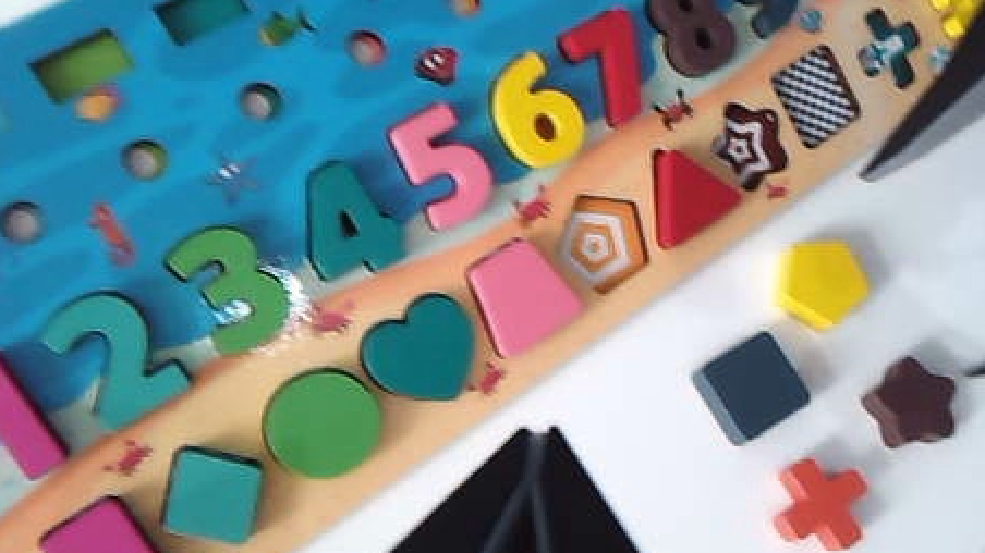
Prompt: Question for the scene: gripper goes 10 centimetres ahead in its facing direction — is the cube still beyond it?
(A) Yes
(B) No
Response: (A)

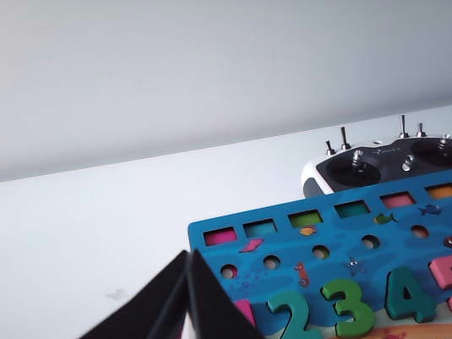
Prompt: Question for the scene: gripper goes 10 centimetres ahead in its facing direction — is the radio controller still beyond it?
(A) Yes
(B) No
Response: (A)

